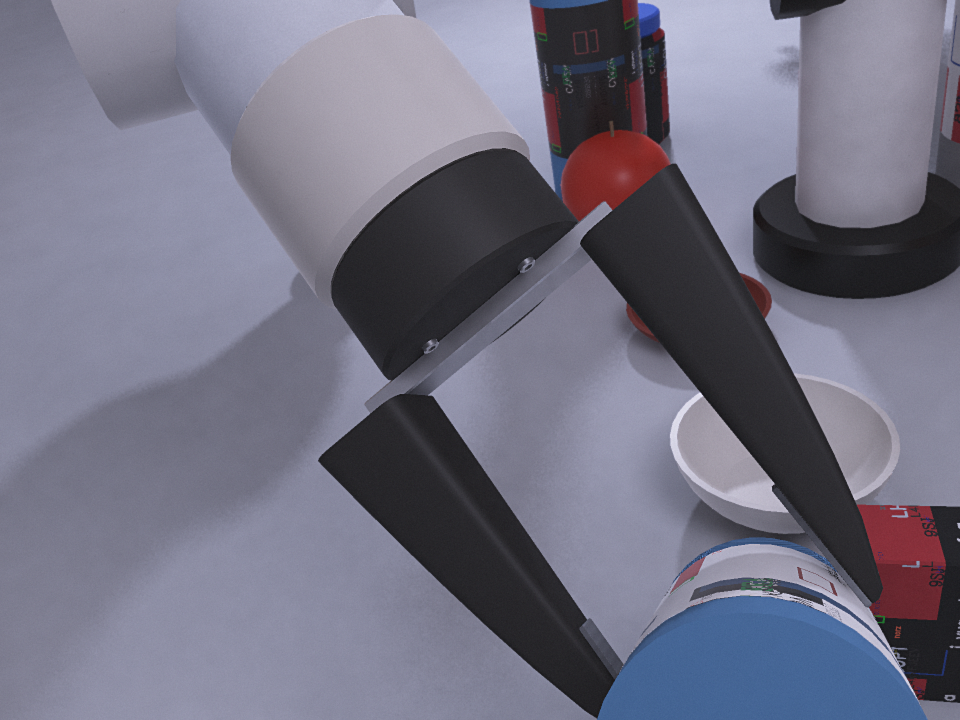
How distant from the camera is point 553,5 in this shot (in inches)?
23.86

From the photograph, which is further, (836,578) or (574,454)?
(574,454)

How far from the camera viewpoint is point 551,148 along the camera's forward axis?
68.3 centimetres

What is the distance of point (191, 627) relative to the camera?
395mm

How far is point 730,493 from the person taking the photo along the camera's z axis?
40.1cm

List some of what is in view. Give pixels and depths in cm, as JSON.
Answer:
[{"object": "bottle", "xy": [761, 645], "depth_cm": 15.0}]

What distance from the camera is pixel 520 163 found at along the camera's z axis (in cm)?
23.4

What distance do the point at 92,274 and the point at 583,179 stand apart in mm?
427

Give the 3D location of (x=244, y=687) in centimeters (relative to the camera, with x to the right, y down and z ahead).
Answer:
(-9.7, 13.4, 36.3)

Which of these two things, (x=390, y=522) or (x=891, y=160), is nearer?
(x=390, y=522)

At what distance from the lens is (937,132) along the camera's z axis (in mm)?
690

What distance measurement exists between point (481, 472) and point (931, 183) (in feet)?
1.415

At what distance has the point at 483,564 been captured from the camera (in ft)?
0.753

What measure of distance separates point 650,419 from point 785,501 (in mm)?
247

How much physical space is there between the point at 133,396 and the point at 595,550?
332mm

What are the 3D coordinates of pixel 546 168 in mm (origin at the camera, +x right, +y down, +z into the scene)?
(58, -166, 766)

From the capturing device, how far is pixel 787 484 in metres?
0.210

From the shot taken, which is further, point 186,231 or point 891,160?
point 186,231
